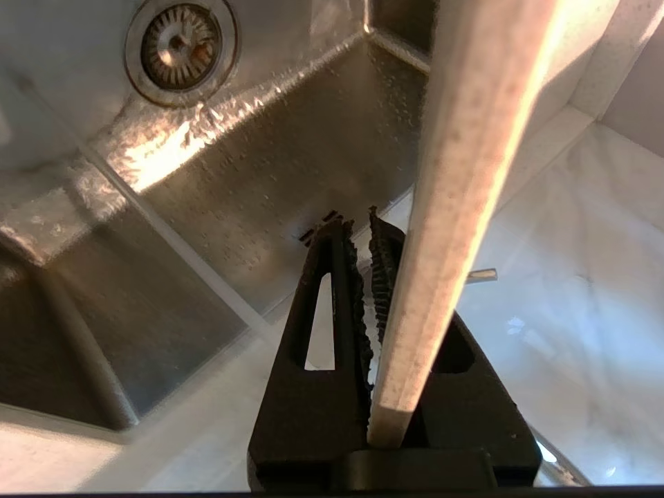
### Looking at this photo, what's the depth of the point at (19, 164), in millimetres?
Approximately 371 millimetres

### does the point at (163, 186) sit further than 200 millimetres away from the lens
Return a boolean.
True

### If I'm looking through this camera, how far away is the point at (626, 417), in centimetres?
Approximately 44.8 centimetres

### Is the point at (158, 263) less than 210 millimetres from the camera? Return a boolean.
False

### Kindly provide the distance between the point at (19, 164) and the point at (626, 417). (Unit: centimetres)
Approximately 61.7 centimetres

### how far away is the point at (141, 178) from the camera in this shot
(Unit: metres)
Approximately 0.464 metres

